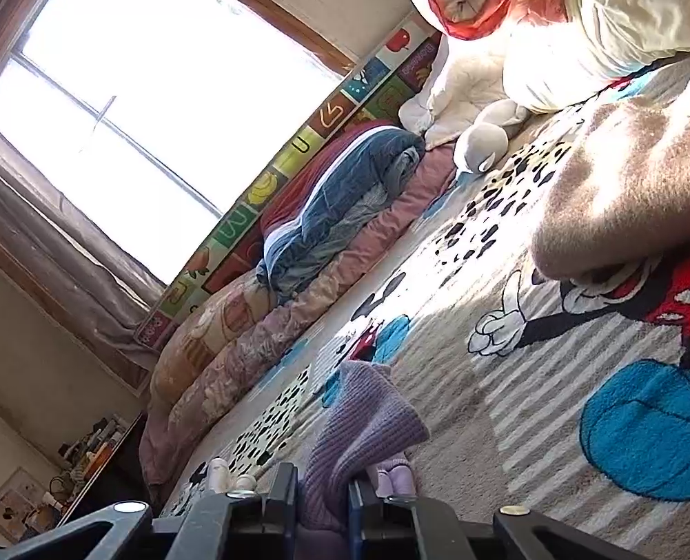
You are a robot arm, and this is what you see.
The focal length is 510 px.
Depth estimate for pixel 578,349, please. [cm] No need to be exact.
Roughly 33 cm from the viewpoint.
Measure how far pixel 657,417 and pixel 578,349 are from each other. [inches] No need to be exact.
It's about 4 in.
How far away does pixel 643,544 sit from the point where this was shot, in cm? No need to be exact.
Approximately 18 cm.
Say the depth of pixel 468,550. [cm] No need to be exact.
7 cm from the camera.
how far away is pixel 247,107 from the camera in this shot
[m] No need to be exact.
Close to 1.75 m.
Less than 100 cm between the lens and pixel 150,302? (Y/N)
N
